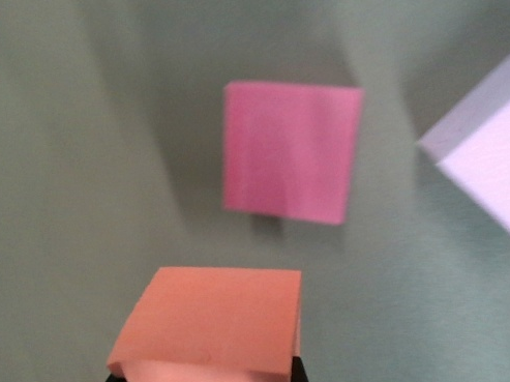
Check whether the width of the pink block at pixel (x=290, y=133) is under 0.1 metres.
Yes
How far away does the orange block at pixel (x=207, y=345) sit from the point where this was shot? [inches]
Estimated at 5.1 inches.
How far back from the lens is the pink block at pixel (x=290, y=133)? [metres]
It's roughly 0.181 metres from the lens.
